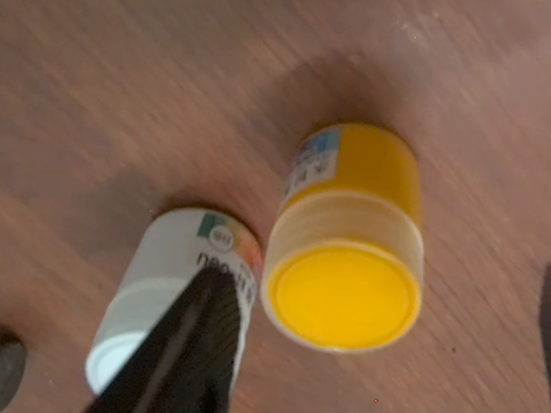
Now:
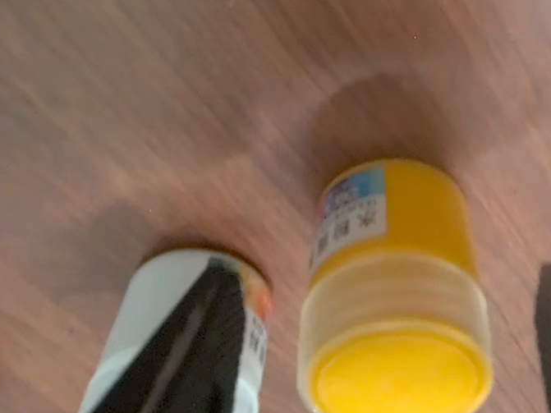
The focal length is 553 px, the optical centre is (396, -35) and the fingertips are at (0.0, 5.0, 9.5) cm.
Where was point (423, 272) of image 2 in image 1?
[364, 206]
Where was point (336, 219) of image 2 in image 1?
[298, 171]
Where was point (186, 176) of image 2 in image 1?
[182, 143]
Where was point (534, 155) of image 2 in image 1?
[471, 117]
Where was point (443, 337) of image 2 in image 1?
[378, 257]
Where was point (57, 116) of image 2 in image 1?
[77, 93]
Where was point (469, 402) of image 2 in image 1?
[404, 320]
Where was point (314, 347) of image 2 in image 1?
[274, 262]
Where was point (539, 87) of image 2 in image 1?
[467, 57]
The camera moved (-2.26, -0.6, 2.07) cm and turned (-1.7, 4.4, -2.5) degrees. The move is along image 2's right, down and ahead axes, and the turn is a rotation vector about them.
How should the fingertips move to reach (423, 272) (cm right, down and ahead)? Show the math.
In image 1: (364, 206)
Lens distortion: small
With the camera's turn undone = (364, 206) rotated by (1.7, -4.4, 2.5) degrees = (312, 186)
Shift in x = 312 - 423 = -111 px
Pixels from centre = 312 - 396 = -84 px
Depth = (focal length · move right - pixels from centre · move ahead) / shift = (553 · (-2.26) - (-84) · 2.07) / (-111) = (-1249.78 - (-173.88)) / (-111) = -1075.9 / (-111) = 9.7 cm
Right of the camera ≈ 0.5 cm
Down from the camera ≈ 5.1 cm
Offset = (right, down, depth) - fingertips = (0.5, 5.1, 9.7) - (0.0, 5.0, 9.5) = (0.5, 0.1, 0.2) cm
Between the fingers? yes
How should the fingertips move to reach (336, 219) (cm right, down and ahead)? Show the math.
In image 1: (298, 171)
Lens distortion: small
With the camera's turn undone = (298, 171) rotated by (1.7, -4.4, 2.5) degrees = (246, 150)
Shift in x = 246 - 336 = -90 px
Pixels from centre = 246 - 396 = -150 px
Depth = (focal length · move right - pixels from centre · move ahead) / shift = (553 · (-2.26) - (-150) · 2.07) / (-90) = (-1249.78 - (-310.5)) / (-90) = -939.28 / (-90) = 10.4 cm
Right of the camera ≈ -1.1 cm
Down from the camera ≈ 4.5 cm
Offset = (right, down, depth) - fingertips = (-1.1, 4.5, 10.4) - (0.0, 5.0, 9.5) = (-1.1, -0.5, 0.9) cm
Between the fingers? maybe
